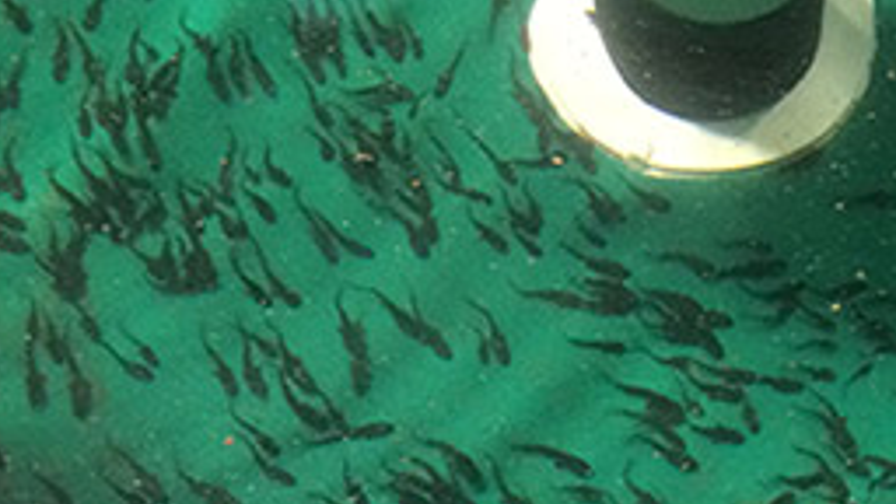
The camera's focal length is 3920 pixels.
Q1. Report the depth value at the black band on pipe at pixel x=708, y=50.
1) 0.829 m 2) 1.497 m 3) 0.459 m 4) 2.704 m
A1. 2

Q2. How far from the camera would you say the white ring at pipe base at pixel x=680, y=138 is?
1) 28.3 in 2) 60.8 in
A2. 2

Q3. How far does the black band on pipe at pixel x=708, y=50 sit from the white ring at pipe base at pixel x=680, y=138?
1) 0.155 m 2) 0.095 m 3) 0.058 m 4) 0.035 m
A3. 3

